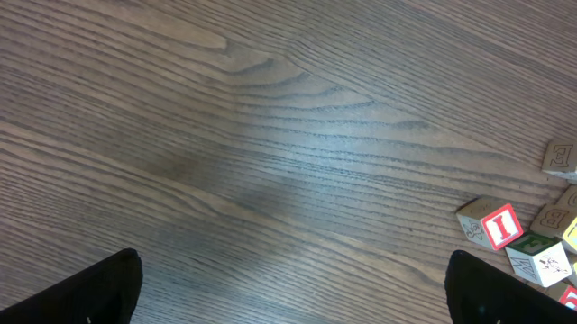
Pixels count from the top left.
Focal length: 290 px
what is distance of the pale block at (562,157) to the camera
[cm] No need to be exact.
26cm
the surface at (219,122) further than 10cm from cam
yes
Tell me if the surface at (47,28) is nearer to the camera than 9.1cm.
no
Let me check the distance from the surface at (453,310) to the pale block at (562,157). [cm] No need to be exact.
26cm
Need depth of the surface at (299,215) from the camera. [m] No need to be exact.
0.25m
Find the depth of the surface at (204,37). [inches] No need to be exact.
9in
